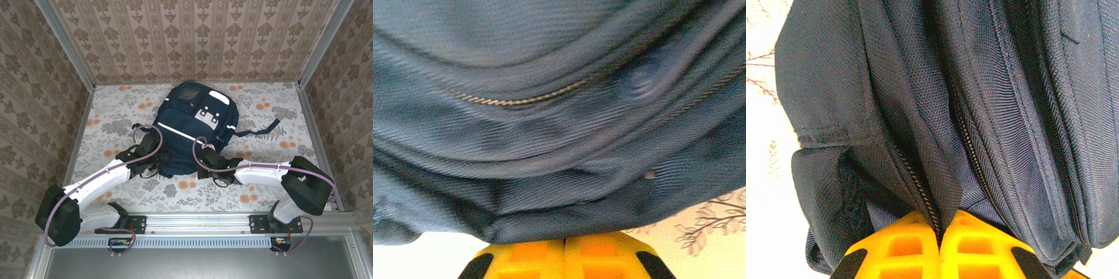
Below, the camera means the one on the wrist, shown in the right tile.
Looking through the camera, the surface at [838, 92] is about 8.4 centimetres away.
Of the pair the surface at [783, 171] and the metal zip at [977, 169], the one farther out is the surface at [783, 171].
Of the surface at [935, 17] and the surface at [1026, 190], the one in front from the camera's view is the surface at [935, 17].
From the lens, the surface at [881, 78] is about 7.6 centimetres away.
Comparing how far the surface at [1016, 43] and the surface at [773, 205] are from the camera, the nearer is the surface at [1016, 43].
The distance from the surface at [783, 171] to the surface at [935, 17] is 12.8 centimetres.
